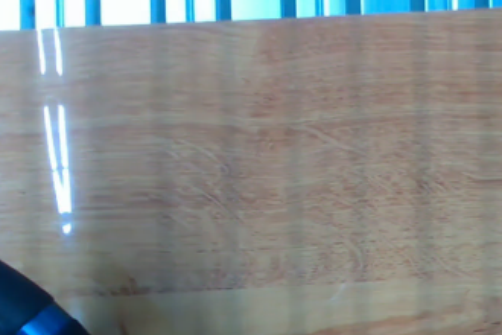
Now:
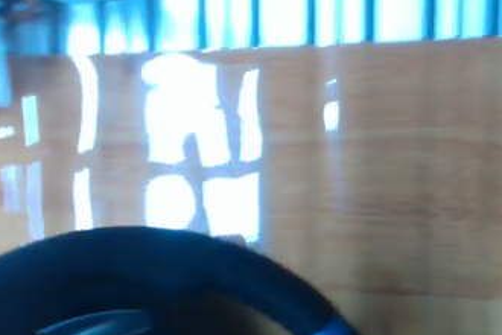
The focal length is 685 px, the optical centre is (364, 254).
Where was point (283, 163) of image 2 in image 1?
[2, 157]
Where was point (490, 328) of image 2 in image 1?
[239, 318]
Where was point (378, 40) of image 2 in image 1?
[103, 24]
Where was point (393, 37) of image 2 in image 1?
[120, 21]
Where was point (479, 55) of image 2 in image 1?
[211, 39]
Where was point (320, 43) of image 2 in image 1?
[39, 27]
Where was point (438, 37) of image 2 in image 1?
[168, 21]
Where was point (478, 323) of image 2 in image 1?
[227, 313]
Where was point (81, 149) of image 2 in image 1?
out of view
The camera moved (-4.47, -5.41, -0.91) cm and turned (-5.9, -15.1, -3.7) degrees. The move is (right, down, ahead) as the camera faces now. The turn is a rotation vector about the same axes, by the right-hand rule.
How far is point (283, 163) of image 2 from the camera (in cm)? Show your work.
In image 1: (2, 157)
Lens distortion: small
Corrected for the turn = (2, 157) rotated by (5.9, 15.1, 3.7) degrees = (213, 80)
Shift in y = 80 − 163 = -83 px
Pixels from centre = 80 − 254 = -174 px
Depth = (focal length × move down − pixels from centre × move ahead) / shift = (685 × (-5.41) − (-174) × (-0.91)) / (-83) = (-3705.85 − 158.34) / (-83) = -3864.19 / (-83) = 46.6 cm
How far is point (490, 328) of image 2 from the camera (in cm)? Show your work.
In image 1: (239, 318)
Lens distortion: small
Corrected for the turn = (239, 318) rotated by (5.9, 15.1, 3.7) degrees = (420, 244)
Shift in y = 244 − 328 = -84 px
Pixels from centre = 244 − 254 = -10 px
Depth = (focal length × move down − pixels from centre × move ahead) / shift = (685 × (-5.41) − (-10) × (-0.91)) / (-84) = (-3705.85 − 9.1) / (-84) = -3714.95 / (-84) = 44.2 cm
